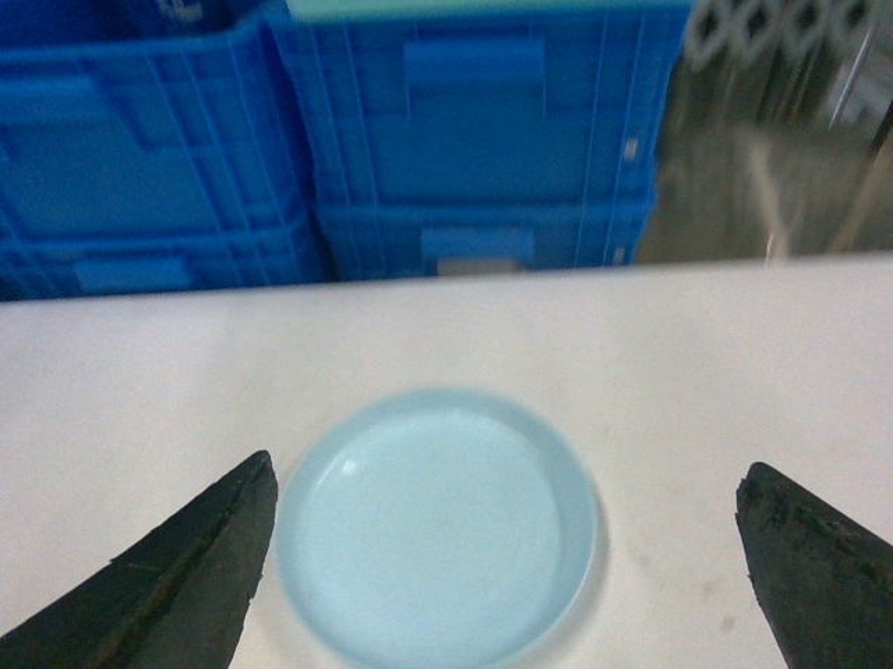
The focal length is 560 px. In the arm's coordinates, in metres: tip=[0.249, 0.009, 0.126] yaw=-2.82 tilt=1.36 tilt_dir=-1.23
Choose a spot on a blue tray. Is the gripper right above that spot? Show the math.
Blue tray: at (440, 523)
Spot straight below the gripper: below the picture
Offset right in the picture ≈ -0.039 m
Offset up in the picture ≈ 0.118 m
Picture right, in the arm's axes = (cos(yaw), sin(yaw)) = (cos(-2.82), sin(-2.82)) = (-0.949, -0.316)
Picture up, in the arm's axes = (-sin(yaw), cos(yaw)) = (0.316, -0.949)
Move = offset right × picture right + offset up × picture up = -0.039 × (-0.949, -0.316) + 0.118 × (0.316, -0.949) = (0.074, -0.100) m
Goal = tip + move = (0.249, 0.009) + (0.074, -0.100) = (0.323, -0.091) m
Distance to move = √(0.074² + (-0.100)²) = 0.124 m
Lined up (within 0.02 m)? 0.124 ≥ 0.02, so no
